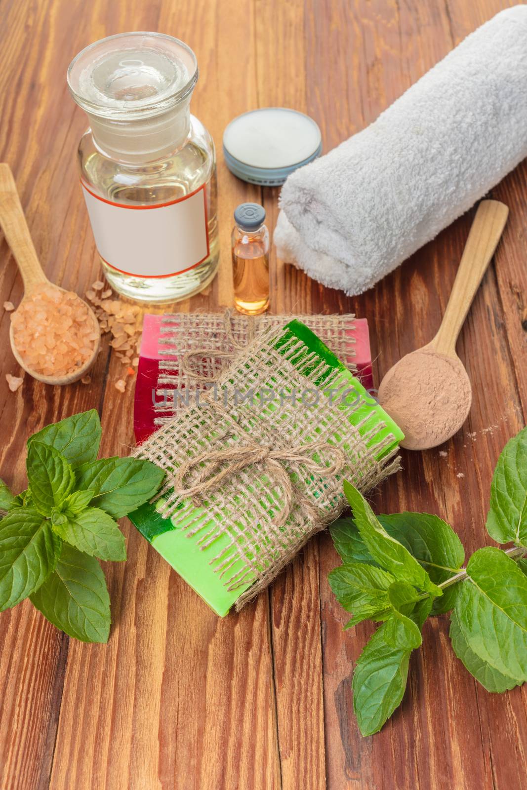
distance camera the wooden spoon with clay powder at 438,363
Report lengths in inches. 16.5 inches.
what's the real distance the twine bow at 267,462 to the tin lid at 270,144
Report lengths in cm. 17.9 centimetres.
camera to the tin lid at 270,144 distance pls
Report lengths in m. 0.485 metres.
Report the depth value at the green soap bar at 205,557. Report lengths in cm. 36.2 centimetres.
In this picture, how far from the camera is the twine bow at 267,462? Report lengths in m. 0.371 metres.
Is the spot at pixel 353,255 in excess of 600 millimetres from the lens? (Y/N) N.
